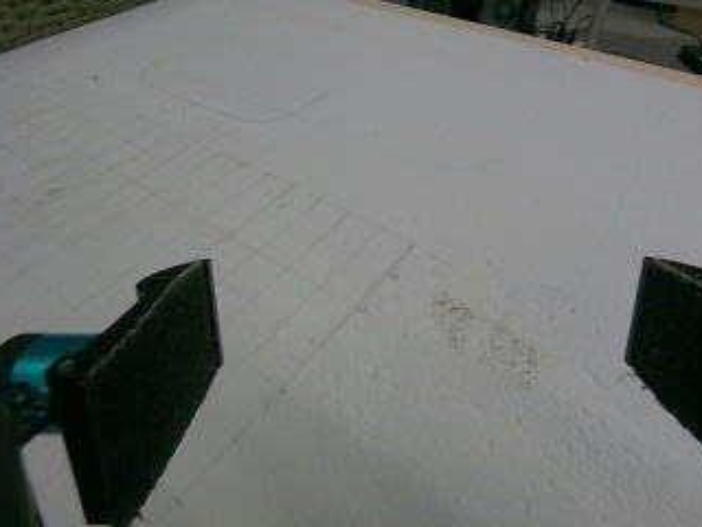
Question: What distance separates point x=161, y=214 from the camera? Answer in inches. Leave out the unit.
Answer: 9.9

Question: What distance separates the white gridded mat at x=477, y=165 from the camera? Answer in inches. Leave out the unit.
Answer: 10.8

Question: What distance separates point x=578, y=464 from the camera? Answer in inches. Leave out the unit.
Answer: 6.1

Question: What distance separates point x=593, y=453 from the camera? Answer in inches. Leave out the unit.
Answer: 6.2

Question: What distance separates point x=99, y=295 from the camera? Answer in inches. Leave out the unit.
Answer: 8.4

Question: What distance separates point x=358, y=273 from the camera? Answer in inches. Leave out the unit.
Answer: 8.6

